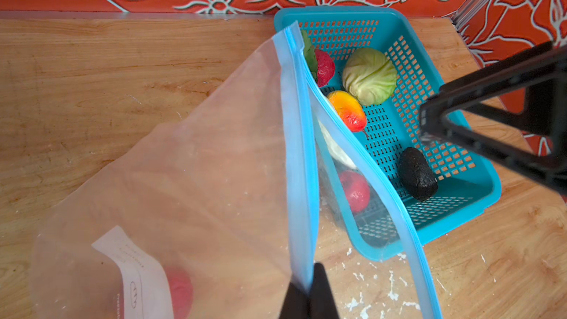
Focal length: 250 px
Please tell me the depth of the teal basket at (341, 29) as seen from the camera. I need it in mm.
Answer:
445 mm
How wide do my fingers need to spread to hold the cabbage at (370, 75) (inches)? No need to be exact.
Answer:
4 in
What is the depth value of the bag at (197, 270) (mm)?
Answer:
305 mm
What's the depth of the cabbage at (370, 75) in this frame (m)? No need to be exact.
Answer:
0.42 m
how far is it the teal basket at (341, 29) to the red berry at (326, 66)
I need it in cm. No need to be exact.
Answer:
7 cm
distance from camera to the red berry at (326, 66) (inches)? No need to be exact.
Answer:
17 in
